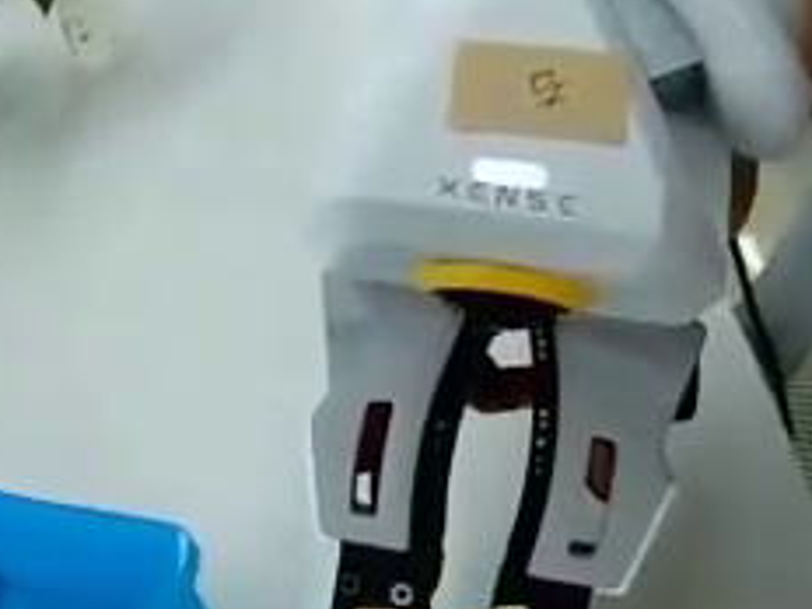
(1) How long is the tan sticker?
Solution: 2.6 centimeters.
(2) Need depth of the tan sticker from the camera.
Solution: 10.6 centimeters.
